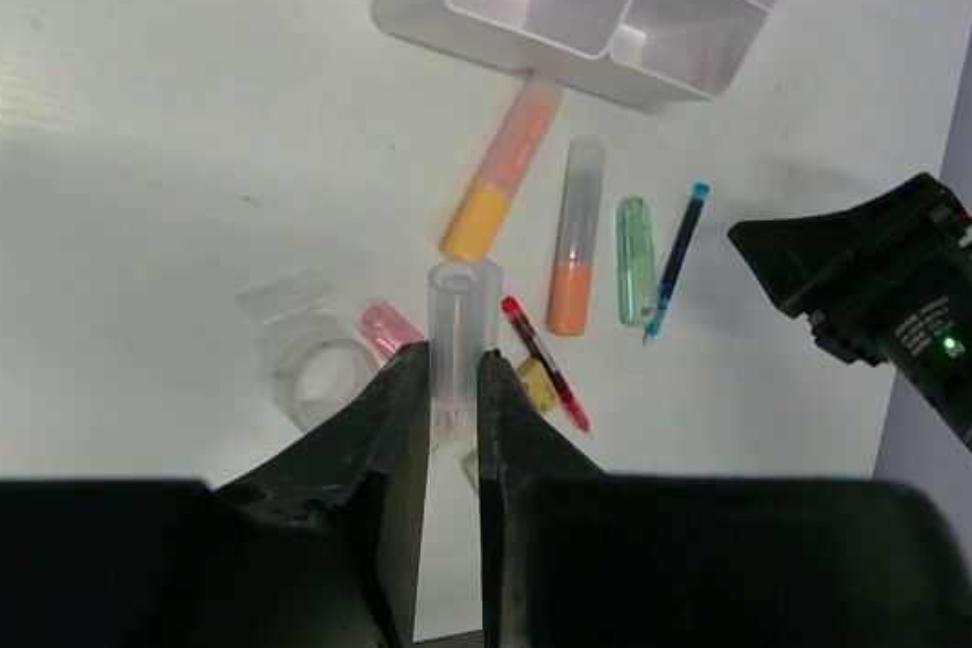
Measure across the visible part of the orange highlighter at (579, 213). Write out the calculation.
Physical size ≈ 11.7 cm
Edges: (564, 336), (589, 141)
Size in pixels = √((589 - 564)² + (336 - 141)²) = 197 px
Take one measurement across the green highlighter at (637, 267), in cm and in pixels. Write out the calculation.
Physical size ≈ 8.4 cm
Edges: (637, 197), (637, 326)
Size in pixels = 326 - 197 = 129 px
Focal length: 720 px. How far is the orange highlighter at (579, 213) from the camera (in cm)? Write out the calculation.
Distance from the camera = focal length × physical size / size in pixels = 720 × 11.7 / 197 = 42.8 cm
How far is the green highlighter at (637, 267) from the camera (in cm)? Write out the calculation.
Distance from the camera = focal length × physical size / size in pixels = 720 × 8.4 / 129 = 46.9 cm
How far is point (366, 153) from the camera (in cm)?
35.7
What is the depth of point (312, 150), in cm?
34.1
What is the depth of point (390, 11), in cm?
33.1
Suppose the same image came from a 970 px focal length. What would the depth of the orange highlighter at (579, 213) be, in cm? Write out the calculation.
Distance from the camera = focal length × physical size / size in pixels = 970 × 11.7 / 197 = 57.6 cm
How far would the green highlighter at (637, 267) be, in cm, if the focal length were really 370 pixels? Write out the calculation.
Distance from the camera = focal length × physical size / size in pixels = 370 × 8.4 / 129 = 24.1 cm
